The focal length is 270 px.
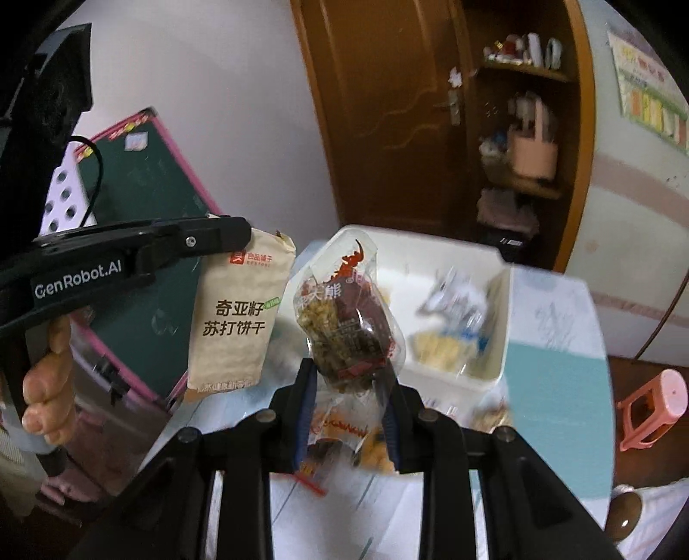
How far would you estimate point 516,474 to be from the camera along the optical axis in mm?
47

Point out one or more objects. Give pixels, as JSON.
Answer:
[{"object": "flat tan paper-look cracker packet", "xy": [234, 314]}]

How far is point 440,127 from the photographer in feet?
3.607

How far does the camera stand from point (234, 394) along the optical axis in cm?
35.7

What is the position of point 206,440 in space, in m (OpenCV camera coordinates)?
(-0.045, 0.046, 0.067)

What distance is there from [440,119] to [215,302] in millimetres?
1417

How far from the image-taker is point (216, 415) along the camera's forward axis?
332 mm

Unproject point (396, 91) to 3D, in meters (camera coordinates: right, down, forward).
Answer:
(0.266, -1.068, 1.049)

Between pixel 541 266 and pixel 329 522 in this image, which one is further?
pixel 541 266

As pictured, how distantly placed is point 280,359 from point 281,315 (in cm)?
6.6

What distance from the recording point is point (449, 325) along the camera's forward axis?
38.2 centimetres

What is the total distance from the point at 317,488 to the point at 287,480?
0.040 metres

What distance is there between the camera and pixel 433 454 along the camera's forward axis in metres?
0.061

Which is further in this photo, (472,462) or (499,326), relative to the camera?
(499,326)

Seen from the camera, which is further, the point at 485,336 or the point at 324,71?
the point at 324,71

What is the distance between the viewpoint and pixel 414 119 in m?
1.127

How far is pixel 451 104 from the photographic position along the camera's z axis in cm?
97.6

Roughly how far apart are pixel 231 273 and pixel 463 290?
1.058 ft
